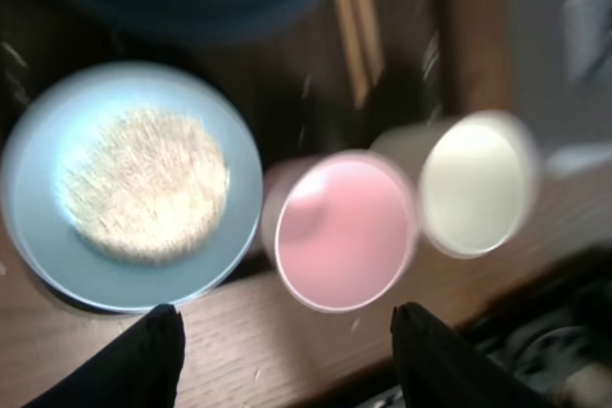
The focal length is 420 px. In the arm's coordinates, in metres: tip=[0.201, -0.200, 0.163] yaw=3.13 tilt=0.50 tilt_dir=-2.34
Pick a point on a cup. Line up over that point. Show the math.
Cup: at (350, 227)
Spot straight below the gripper: (185, 208)
Offset right in the image ≈ 0.089 m
Offset up in the image ≈ -0.010 m
Image right, in the arm's axes = (cos(yaw), sin(yaw)) = (cos(3.13), sin(3.13)) = (-1.000, 0.012)
Image up, in the arm's axes = (-sin(yaw), cos(yaw)) = (-0.012, -1.000)
Move = offset right · image right + offset up · image up = 0.089 · (-1.000, 0.012) + (-0.010) · (-0.012, -1.000) = (-0.089, 0.011) m
New position = tip + move = (0.201, -0.200) + (-0.089, 0.011) = (0.112, -0.189) m
Length of the move = √((-0.089)² + 0.011²) = 0.090 m
Lined up before moving (within 0.02 m)? 0.090 ≥ 0.02, so no
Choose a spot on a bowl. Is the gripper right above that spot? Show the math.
Bowl: at (114, 285)
Spot straight below the gripper: (185, 208)
Offset right in the image ≈ -0.040 m
Offset up in the image ≈ -0.037 m
Image right, in the arm's axes = (cos(yaw), sin(yaw)) = (cos(3.13), sin(3.13)) = (-1.000, 0.012)
Image up, in the arm's axes = (-sin(yaw), cos(yaw)) = (-0.012, -1.000)
Move = offset right · image right + offset up · image up = -0.040 · (-1.000, 0.012) + (-0.037) · (-0.012, -1.000) = (0.040, 0.037) m
New position = tip + move = (0.201, -0.200) + (0.040, 0.037) = (0.241, -0.163) m
Length of the move = √(0.040² + 0.037²) = 0.054 m
Lined up (within 0.02 m)? 0.054 ≥ 0.02, so no
